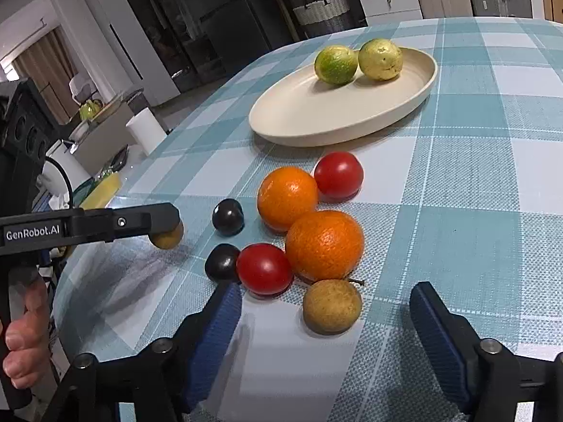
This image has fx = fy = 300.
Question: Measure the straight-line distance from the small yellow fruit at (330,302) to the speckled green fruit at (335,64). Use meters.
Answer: 0.265 metres

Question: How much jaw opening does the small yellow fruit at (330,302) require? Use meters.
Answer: 0.026 metres

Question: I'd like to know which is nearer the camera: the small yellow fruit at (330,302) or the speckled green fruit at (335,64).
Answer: The small yellow fruit

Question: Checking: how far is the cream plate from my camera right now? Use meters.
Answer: 0.305 metres

